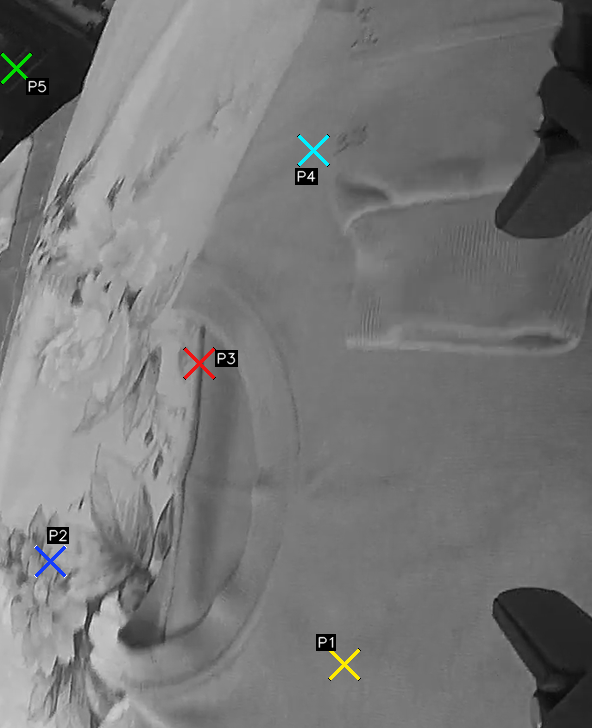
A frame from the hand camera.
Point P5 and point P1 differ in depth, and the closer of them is point P1.
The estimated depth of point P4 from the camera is 300 millimeters.
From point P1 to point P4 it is 229 millimeters.
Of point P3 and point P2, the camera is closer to point P3.
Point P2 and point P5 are 3223 millimeters apart.
